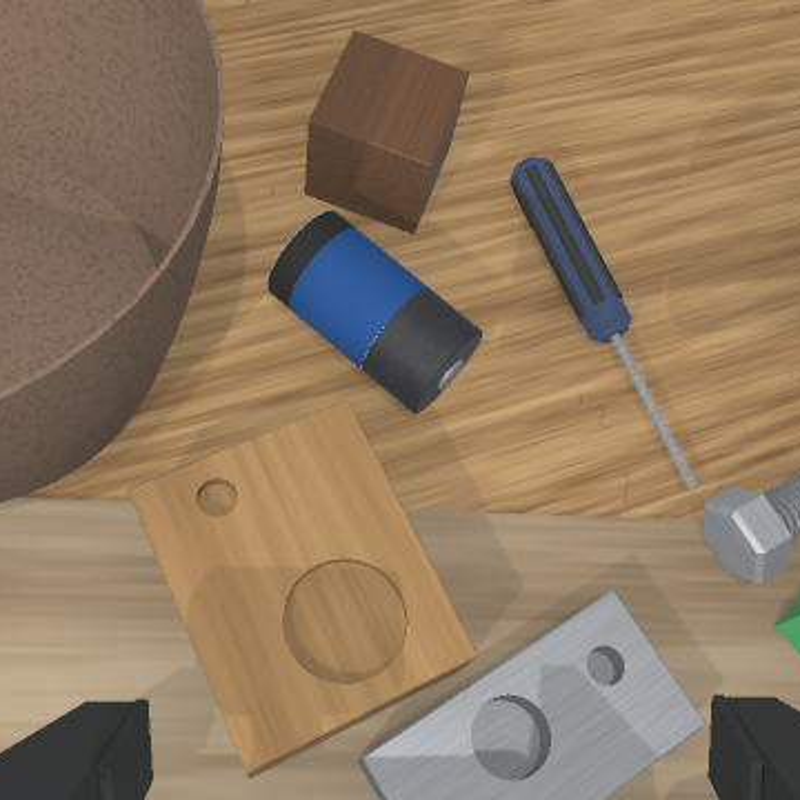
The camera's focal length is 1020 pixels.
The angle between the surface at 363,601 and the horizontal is 0 deg.
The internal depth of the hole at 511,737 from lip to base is 1.2 centimetres.
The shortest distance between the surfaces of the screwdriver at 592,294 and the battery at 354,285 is 3.8 centimetres.
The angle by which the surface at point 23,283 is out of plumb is 90 deg.
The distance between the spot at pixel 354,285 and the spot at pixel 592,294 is 8.1 centimetres.
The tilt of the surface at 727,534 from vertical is 1 deg.
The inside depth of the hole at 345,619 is 0.4 centimetres.
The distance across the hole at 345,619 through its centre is 3.3 centimetres.
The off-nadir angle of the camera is 24 deg.
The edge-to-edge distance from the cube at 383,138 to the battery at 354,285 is 1.6 centimetres.
